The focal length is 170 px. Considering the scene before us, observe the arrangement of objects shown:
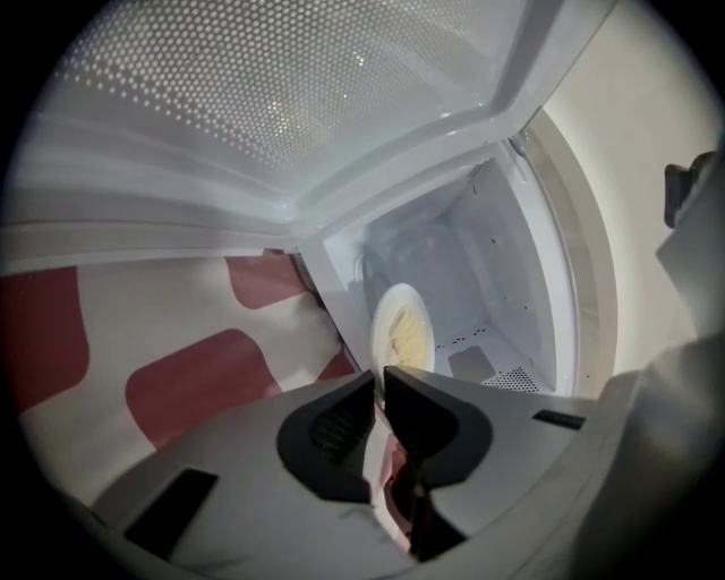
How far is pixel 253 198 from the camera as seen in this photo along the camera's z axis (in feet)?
0.26

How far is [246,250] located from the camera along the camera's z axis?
11.0 centimetres

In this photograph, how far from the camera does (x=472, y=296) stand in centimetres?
36.1

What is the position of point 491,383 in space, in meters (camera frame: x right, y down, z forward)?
(0.185, 0.151, 0.210)

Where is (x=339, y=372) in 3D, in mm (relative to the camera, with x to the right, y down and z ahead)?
(-33, 90, 165)

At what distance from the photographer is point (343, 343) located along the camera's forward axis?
0.19 m

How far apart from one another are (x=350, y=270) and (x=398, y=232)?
0.720 feet

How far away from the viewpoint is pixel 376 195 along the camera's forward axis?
5.03 inches

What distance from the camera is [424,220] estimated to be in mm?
341

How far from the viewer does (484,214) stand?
19.6 centimetres

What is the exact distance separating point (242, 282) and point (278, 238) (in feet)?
0.14

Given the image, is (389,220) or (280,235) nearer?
(280,235)

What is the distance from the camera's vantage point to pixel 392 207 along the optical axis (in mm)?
153

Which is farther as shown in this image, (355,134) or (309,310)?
(309,310)

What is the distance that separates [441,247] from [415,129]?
1.018 feet

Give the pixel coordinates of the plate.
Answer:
(387,318)

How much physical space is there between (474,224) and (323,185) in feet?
0.85

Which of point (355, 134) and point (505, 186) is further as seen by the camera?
point (505, 186)
